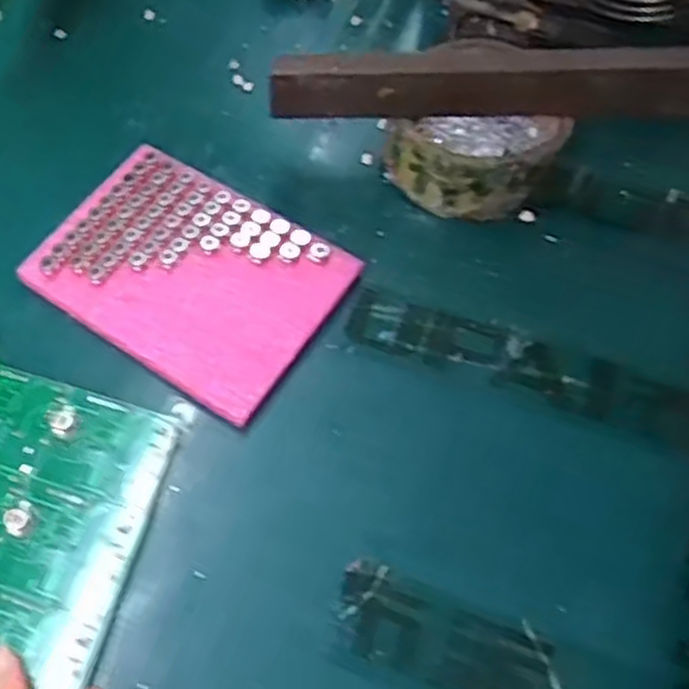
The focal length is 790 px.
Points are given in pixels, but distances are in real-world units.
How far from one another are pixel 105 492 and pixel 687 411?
0.858 feet

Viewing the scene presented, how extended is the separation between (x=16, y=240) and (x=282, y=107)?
161 mm

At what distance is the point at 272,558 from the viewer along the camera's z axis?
1.120 feet

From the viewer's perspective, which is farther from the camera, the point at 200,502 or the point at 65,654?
the point at 200,502

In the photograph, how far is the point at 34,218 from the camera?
415 mm

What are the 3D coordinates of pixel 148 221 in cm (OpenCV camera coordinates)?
(-10.3, -6.4, 39.7)

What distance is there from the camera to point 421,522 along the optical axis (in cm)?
35.8

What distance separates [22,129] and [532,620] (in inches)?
14.33

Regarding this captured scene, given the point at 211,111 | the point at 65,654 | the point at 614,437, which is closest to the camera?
the point at 65,654

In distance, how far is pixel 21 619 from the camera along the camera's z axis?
30.6cm

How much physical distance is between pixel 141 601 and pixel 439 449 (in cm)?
14.6

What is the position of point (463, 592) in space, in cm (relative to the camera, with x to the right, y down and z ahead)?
(4.4, 9.9, 34.5)

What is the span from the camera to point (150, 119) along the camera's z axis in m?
0.451

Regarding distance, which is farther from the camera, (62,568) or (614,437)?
(614,437)

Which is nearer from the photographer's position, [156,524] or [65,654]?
[65,654]

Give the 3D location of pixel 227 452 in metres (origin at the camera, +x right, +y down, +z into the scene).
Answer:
(-0.055, 0.048, 0.358)

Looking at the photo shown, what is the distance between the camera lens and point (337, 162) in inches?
17.76

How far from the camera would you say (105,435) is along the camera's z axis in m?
0.348

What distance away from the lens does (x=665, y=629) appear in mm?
348

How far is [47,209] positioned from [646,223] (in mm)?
318

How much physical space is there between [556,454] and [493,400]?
1.35 inches

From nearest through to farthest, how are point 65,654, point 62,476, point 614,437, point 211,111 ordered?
point 65,654 < point 62,476 < point 614,437 < point 211,111

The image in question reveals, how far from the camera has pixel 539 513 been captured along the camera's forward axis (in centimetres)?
36.6
